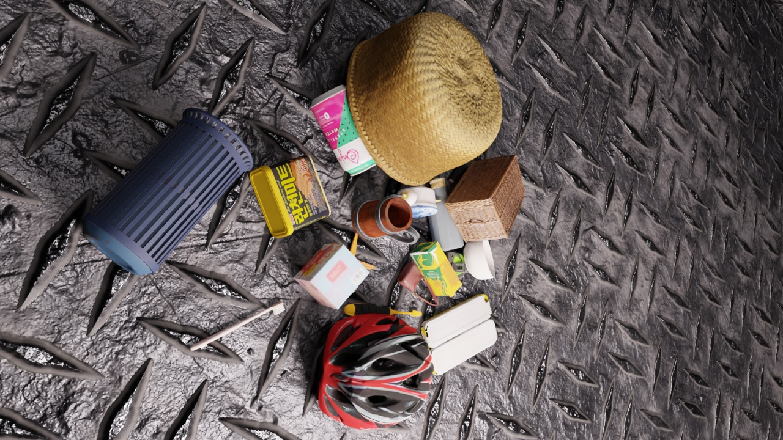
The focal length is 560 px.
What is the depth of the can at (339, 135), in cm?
111.1
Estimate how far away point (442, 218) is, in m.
1.239
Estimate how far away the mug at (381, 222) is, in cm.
113.2
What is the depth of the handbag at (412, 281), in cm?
122.0
